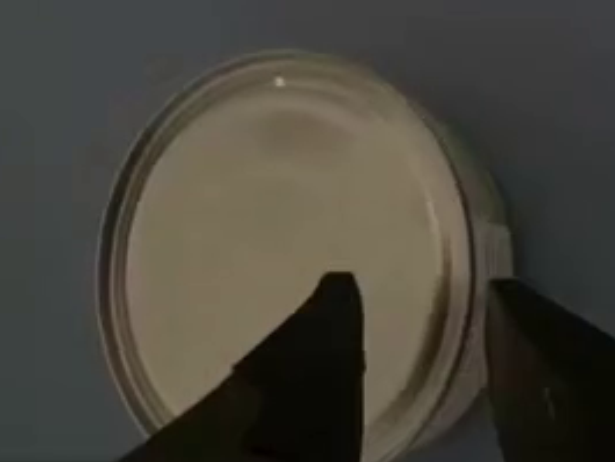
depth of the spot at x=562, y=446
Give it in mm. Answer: Roughly 77 mm.
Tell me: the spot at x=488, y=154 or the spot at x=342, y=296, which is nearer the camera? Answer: Closer: the spot at x=342, y=296
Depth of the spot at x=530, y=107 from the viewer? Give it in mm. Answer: I'd estimate 152 mm.
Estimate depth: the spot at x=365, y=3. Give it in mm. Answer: The spot at x=365, y=3 sits about 174 mm away.
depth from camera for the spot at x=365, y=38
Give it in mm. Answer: Roughly 174 mm from the viewpoint.
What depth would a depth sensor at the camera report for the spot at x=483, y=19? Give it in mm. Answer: Somewhere near 158 mm.
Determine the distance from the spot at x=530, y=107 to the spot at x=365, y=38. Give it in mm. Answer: It's about 44 mm.
